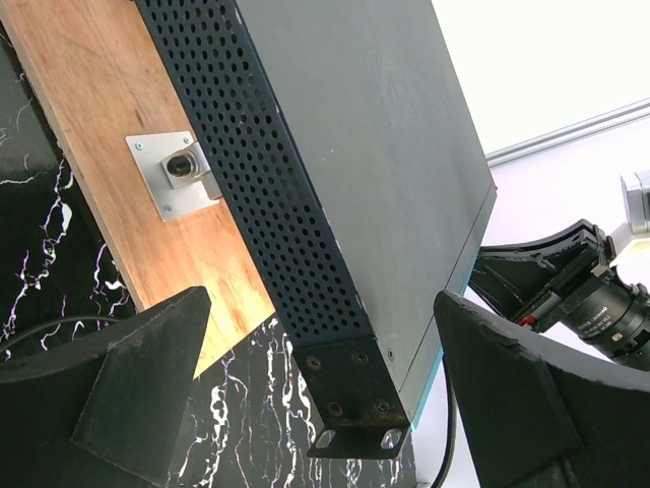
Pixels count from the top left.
Distance between the surface at (523, 176) and the surface at (288, 313) please
(Unit: cm) Tell me briefly.
Answer: It comes to 93.9 centimeters.
What distance is the surface at (96, 426) from the camera at (cm)? Tell me briefly.
Answer: 7.8 centimeters from the camera.
Tell me: the surface at (356, 70) or the surface at (84, 115), which is nearer the camera? Tell me briefly.
Answer: I'd say the surface at (356, 70).
Please estimate how far the surface at (96, 426) lies from the surface at (356, 70). (Unit: cm) Tell me briefly.
Answer: Just about 19.7 centimeters.
Let me know the depth of the surface at (436, 431). (Unit: cm) Tell me briefly.
Answer: Close to 92.3 centimeters.
Which object has the greater depth, the surface at (523, 176) or the surface at (255, 306)? Tell me briefly.
Answer: the surface at (523, 176)
Depth to the surface at (288, 313), please. (Unit: cm) Tell me briefly.
Answer: Maybe 17.2 centimeters.
Work out how far the surface at (255, 306) is from the surface at (84, 115). (Unit: cm) Tell me briefly.
Answer: 29.7 centimeters
